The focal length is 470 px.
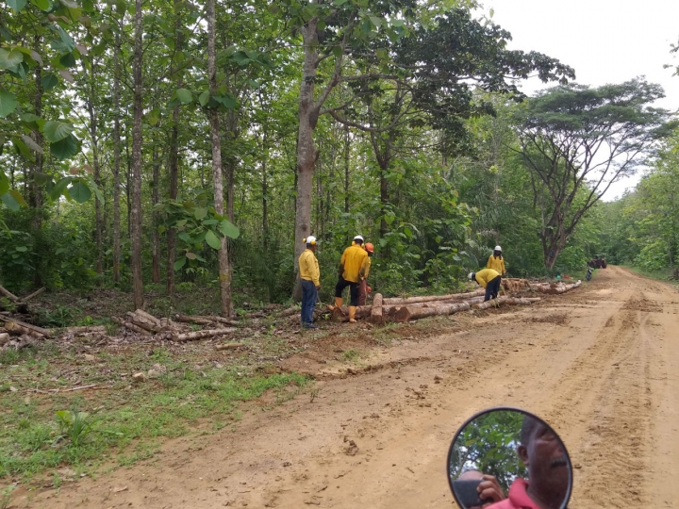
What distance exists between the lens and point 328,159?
20.7 meters

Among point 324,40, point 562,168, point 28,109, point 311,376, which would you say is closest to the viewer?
point 311,376

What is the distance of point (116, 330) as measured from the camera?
927cm

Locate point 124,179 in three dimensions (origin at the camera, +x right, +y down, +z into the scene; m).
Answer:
(-10.98, -3.82, 23.94)

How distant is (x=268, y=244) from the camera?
17359mm

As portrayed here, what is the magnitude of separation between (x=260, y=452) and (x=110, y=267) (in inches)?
744

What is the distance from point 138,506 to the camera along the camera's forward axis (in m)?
3.38

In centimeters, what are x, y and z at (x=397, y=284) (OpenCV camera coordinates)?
(185, 95, 1498)

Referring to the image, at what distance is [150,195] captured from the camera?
22469mm

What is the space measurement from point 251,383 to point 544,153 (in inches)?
1117

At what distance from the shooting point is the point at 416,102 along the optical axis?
42.0 feet

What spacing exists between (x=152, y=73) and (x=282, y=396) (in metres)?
12.0

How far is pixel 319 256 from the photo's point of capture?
48.2ft

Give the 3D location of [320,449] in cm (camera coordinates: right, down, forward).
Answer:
(-18, 177, 427)

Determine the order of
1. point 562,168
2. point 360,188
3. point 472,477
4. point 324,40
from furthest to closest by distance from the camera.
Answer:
point 562,168, point 360,188, point 324,40, point 472,477

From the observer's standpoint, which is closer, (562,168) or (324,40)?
(324,40)

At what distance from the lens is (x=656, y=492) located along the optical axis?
11.2 ft

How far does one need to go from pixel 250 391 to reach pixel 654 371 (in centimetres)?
560

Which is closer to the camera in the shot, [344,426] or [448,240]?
[344,426]

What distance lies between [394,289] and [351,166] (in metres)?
10.7

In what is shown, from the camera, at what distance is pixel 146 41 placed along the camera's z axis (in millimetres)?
12445

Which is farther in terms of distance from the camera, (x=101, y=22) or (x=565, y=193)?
(x=565, y=193)

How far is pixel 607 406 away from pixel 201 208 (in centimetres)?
539
